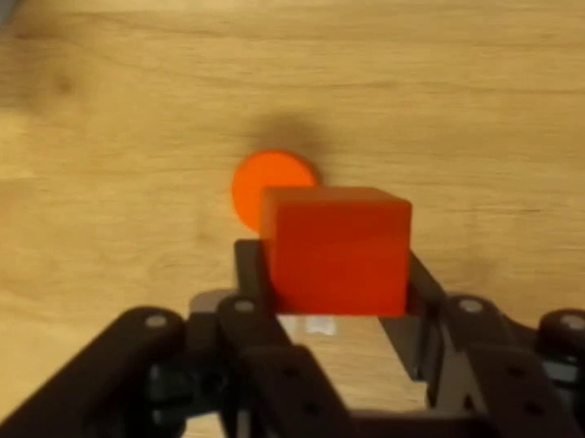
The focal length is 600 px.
Can you tell me which is farther away, point 193,340 or the red block at 339,258? Answer in a sentence.
=> Of the two, point 193,340 and the red block at 339,258, the farther is the red block at 339,258.
Need to know if point 399,278 is further from the camera than point 106,26. (Y/N)
=> N
Find the distance between point 565,372 and the camera. Use centimeters. Answer in a sentence.
=> Measured from the camera, point 565,372 is 12.3 centimetres away.
Less than 10 centimetres from the camera: is that where point 340,43 is? (Y/N)
=> N
Next: point 203,373 or point 281,383, which is closer to the camera? Answer in a sentence.
=> When point 203,373 and point 281,383 are compared by distance to the camera, the closer is point 281,383.
